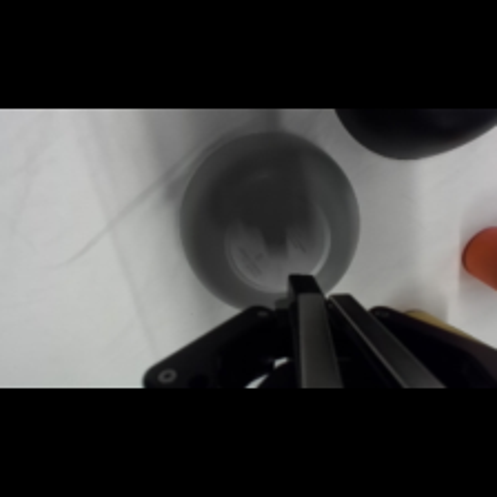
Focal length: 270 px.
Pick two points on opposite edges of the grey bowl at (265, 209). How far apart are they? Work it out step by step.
Physical size ≈ 15.4 cm
Edges: (182, 239), (354, 197)
Apparent size = √((354 − 182)² + (239 − 197)²) = 177 px
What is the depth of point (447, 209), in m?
0.283
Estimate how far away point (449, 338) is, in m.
0.094
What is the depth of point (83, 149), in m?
0.244
